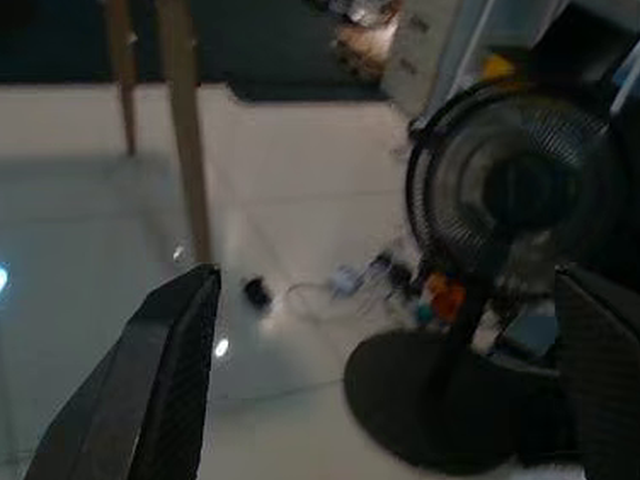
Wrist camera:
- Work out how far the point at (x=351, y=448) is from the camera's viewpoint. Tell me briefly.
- 105.5 cm or so.
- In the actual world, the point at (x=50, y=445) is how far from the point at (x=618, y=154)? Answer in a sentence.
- They're about 89.1 cm apart.
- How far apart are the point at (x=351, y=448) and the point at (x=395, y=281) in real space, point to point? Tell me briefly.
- Around 42.3 cm.
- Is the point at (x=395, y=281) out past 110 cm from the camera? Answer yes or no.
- yes
